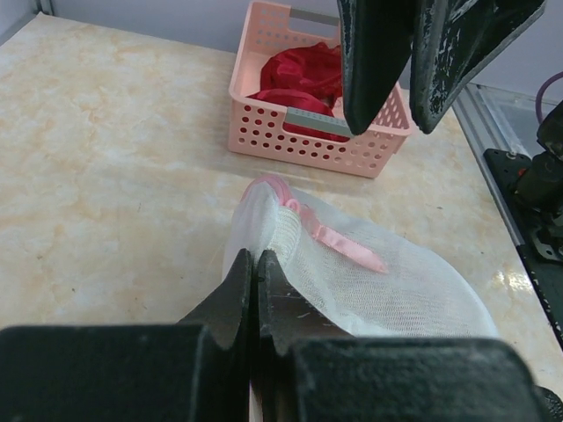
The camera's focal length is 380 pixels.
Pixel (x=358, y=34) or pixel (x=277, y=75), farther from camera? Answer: pixel (x=277, y=75)
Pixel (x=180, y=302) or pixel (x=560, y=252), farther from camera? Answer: pixel (x=560, y=252)
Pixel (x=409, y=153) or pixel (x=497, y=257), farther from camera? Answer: pixel (x=409, y=153)
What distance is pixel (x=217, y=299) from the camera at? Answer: 94 mm
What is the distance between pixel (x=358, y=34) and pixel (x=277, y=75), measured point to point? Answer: 457 mm
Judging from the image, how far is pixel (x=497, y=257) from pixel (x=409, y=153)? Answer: 181 mm
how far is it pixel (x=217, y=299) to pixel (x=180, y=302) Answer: 248 mm
